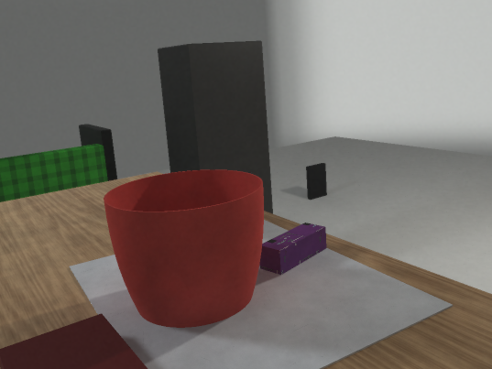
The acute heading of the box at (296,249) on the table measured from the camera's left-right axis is 47°.
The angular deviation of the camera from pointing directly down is 76°.
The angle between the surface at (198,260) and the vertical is 6°.
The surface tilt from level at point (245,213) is 88°.
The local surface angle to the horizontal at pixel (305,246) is 90°.
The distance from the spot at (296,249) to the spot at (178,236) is 0.234 meters.
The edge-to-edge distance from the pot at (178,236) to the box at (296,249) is 0.026 meters.
